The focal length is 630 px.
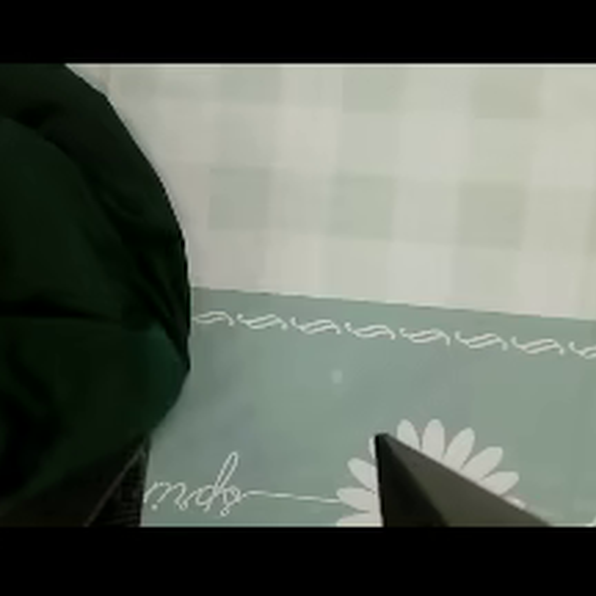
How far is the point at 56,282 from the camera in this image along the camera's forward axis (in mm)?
405

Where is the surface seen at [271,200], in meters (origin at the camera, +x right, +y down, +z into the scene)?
(-0.017, -0.064, 0.415)

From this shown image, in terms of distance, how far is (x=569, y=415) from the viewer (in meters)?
0.415

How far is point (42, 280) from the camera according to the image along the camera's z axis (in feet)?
1.328

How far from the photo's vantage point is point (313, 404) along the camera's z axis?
0.418 m

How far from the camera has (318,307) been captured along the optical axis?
41.7cm

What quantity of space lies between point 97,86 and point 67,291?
13.5cm

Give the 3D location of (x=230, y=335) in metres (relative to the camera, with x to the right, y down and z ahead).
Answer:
(-0.045, 0.025, 0.418)

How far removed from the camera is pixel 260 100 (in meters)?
0.413

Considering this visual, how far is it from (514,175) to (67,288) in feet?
0.964

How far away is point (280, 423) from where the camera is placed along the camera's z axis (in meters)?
0.420

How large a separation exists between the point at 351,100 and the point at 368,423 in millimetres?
209

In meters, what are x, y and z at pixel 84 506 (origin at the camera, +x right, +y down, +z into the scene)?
(-0.048, 0.047, 0.137)

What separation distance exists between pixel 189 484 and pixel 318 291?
0.159 meters

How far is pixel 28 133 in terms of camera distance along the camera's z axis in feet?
1.334

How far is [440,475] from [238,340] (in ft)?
0.881

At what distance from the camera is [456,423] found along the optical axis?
41.6 cm

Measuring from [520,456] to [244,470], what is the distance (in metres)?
0.180
